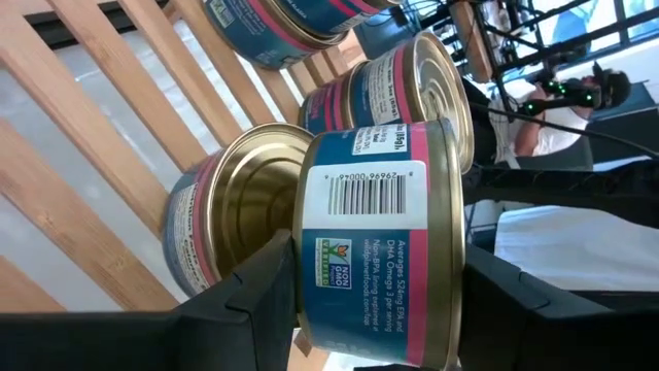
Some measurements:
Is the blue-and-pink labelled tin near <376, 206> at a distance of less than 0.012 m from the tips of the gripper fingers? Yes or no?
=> No.
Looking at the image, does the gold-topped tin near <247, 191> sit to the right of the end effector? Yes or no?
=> No.
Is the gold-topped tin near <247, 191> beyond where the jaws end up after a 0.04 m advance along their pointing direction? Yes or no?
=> No.
